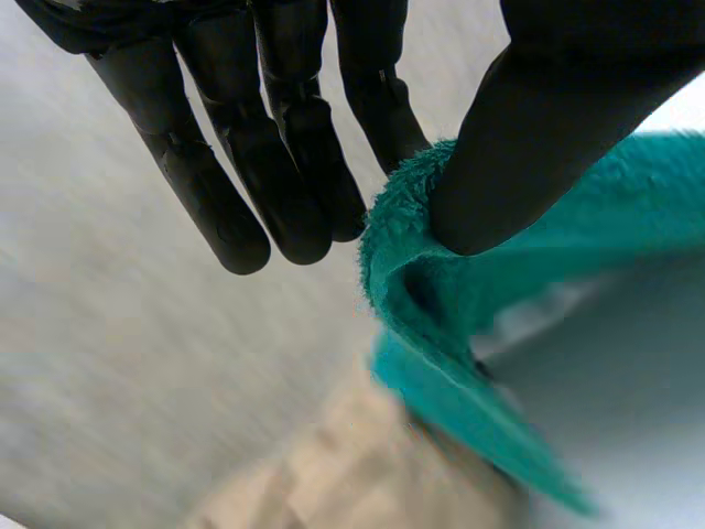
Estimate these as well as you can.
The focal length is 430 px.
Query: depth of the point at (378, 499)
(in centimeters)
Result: 29.9 cm.
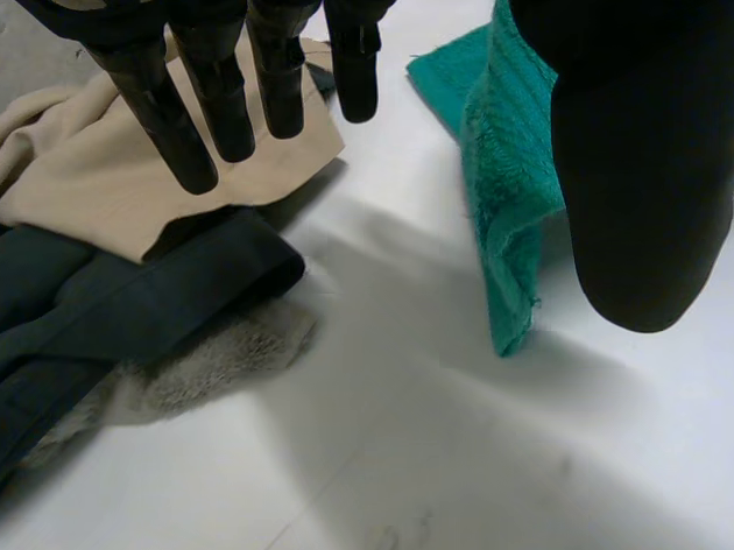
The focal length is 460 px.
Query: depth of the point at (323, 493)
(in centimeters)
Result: 14.4 cm.
